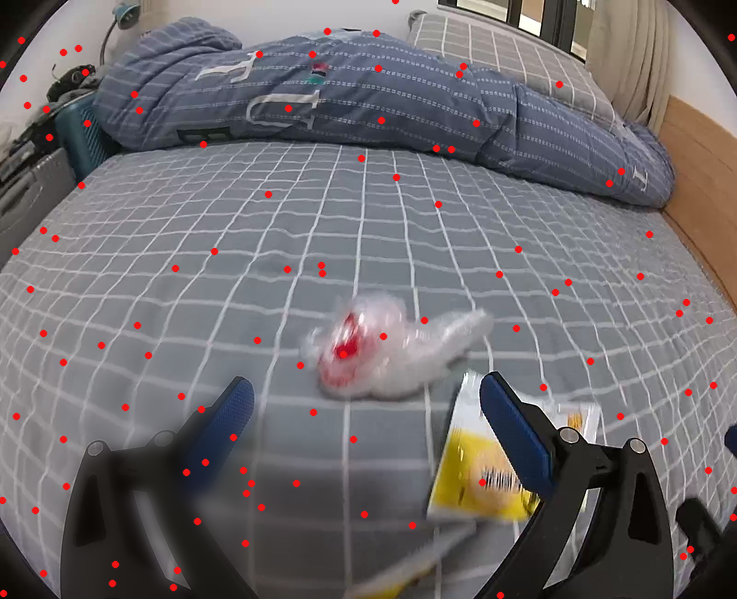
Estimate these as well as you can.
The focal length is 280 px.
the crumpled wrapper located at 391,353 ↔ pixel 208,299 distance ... 0.159 metres
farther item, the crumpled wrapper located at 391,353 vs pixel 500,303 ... pixel 500,303
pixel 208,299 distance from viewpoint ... 0.208 metres
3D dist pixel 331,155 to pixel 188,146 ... 0.376 metres
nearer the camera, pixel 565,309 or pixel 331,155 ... pixel 565,309
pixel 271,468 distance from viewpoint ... 0.128 metres
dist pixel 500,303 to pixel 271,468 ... 0.224 metres
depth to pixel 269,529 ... 0.104 metres
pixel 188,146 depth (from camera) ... 0.500 metres
